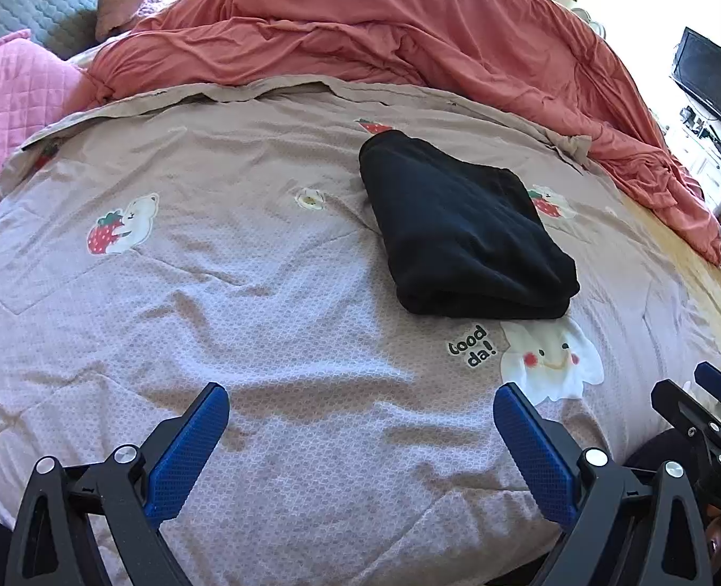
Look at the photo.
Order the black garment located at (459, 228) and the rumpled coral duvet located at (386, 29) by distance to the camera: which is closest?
The black garment, by the look of it.
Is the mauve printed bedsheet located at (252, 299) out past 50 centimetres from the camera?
No.
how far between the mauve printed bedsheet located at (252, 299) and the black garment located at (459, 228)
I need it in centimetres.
Around 17.7 centimetres, point to point.
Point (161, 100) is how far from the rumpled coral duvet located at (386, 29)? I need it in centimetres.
About 46.8 centimetres, straight-line.
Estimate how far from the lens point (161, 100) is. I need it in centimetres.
The depth is 41.3 centimetres.
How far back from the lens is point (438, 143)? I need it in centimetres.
About 48.1 centimetres from the camera.
